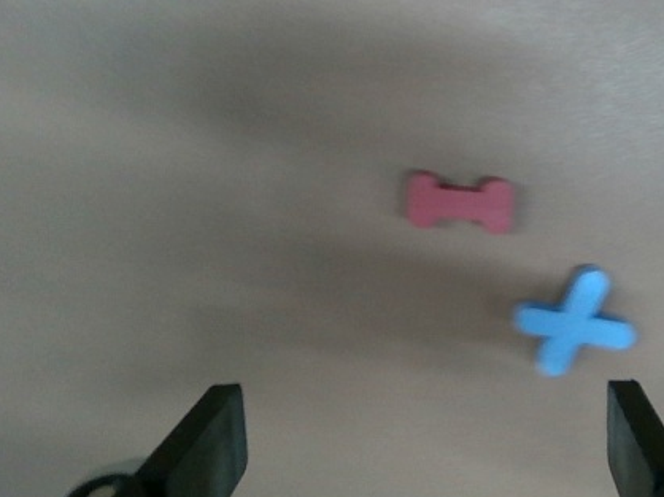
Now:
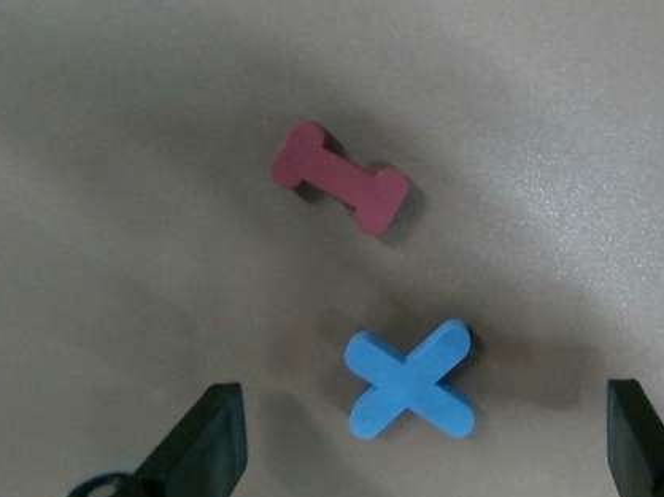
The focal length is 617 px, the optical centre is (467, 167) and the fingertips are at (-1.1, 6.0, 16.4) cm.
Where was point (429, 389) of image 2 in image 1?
[590, 323]
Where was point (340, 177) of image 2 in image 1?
[459, 203]
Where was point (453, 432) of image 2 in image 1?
[622, 345]
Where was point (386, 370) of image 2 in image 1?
[551, 322]
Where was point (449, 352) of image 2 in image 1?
[593, 291]
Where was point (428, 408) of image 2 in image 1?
[594, 336]
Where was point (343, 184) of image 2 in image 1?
[463, 208]
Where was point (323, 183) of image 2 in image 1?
[447, 213]
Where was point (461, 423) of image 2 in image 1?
[624, 336]
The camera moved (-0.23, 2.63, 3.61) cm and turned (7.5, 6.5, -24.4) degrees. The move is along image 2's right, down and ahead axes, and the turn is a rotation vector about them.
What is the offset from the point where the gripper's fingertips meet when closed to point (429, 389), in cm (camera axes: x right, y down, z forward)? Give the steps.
Match in image 1: (590, 323)
Lens distortion: small
Without the rotation = (590, 323) rotated by (-7.5, -6.5, 24.4) degrees = (429, 432)
Disparity in y = 432 − 389 = 43 px
Pixels from centre = 432 − 167 = 265 px
Depth = (focal length × move down − pixels from centre × move ahead) / disparity = (617 × 2.63 − 265 × 3.61) / 43 = (1622.71 − 956.65) / 43 = 666.06 / 43 = 15.5 cm
Right of the camera = (x − centre x) × depth / focal length = (429 − 467) × 15.5 / 617 = -1.0 cm
Down from the camera = (y − centre y) × depth / focal length = (389 − 167) × 15.5 / 617 = 5.6 cm
Offset = (right, down, depth) − fingertips = (-1.0, 5.6, 15.5) − (-1.1, 6.0, 16.4) = (0.1, -0.4, -0.9) cm
Between the fingers? yes
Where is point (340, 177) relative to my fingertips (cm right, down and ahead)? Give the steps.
Match in image 1: (459, 203)
Lens distortion: small
Without the rotation = (459, 203) rotated by (-7.5, -6.5, 24.4) degrees = (358, 262)
Disparity in y = 262 − 177 = 85 px
Pixels from centre = 262 − 167 = 95 px
Depth = (focal length × move down − pixels from centre × move ahead) / disparity = (617 × 2.63 − 95 × 3.61) / 85 = (1622.71 − 342.95) / 85 = 1279.76 / 85 = 15.1 cm
Right of the camera = (x − centre x) × depth / focal length = (340 − 467) × 15.1 / 617 = -3.1 cm
Down from the camera = (y − centre y) × depth / focal length = (177 − 167) × 15.1 / 617 = 0.2 cm
Offset = (right, down, depth) − fingertips = (-3.1, 0.2, 15.1) − (-1.1, 6.0, 16.4) = (-2.0, -5.8, -1.3) cm
Between the fingers? no
